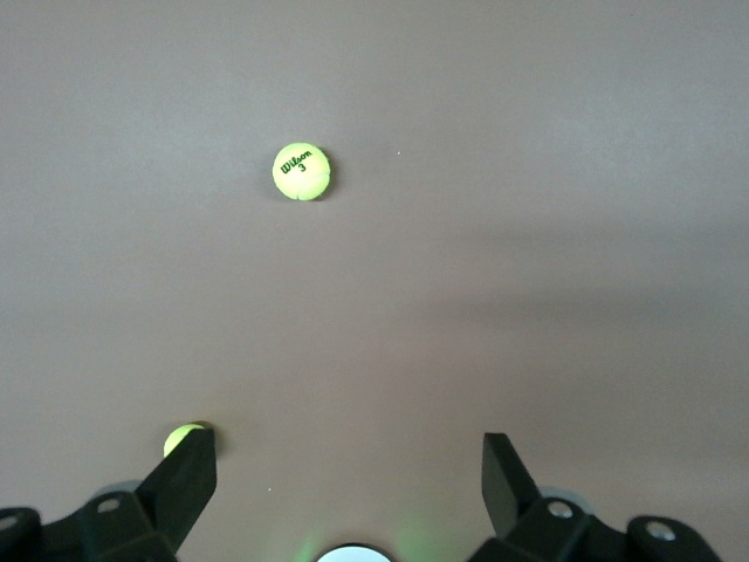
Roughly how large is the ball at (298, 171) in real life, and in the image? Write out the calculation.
Physical span ≈ 6.7 cm
Endpoints: (273, 171), (330, 171)
Span in pixels = 330 - 273 = 57 px
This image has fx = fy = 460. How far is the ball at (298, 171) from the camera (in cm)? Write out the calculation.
Distance from the camera = focal length * physical span / span in pixels = 460 * 6.7 / 57 = 54.1 cm
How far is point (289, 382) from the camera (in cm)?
65.0
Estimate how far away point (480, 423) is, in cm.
66.1
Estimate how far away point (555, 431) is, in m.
0.662
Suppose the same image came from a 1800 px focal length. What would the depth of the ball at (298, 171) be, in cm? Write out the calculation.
Distance from the camera = focal length * physical span / span in pixels = 1800 * 6.7 / 57 = 211.6 cm
